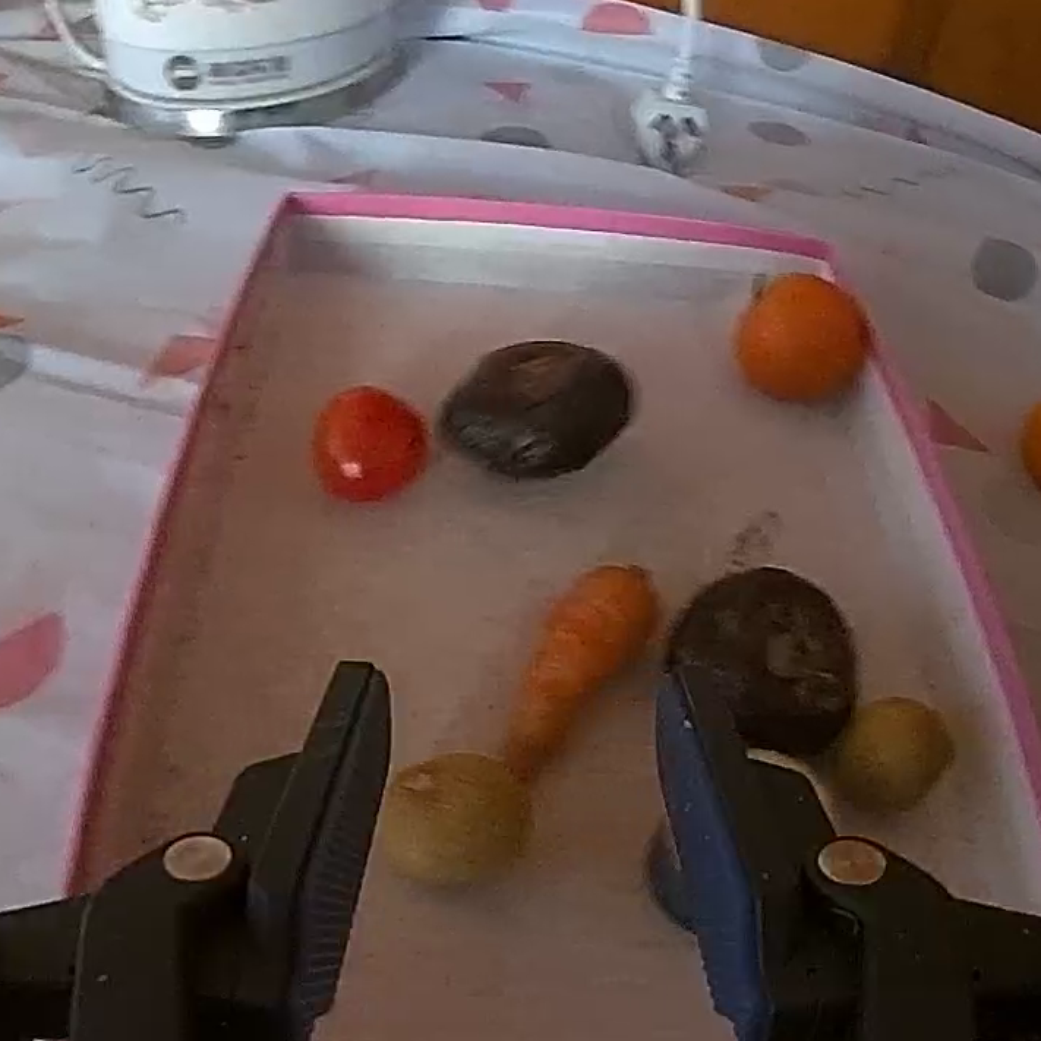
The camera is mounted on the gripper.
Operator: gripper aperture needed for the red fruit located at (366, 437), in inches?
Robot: About 1.1in.
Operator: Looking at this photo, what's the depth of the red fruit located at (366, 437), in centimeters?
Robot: About 21.5cm.
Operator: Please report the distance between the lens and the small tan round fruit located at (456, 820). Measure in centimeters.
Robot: About 15.2cm.
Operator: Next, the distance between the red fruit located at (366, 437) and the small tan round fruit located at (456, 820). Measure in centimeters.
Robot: About 9.7cm.
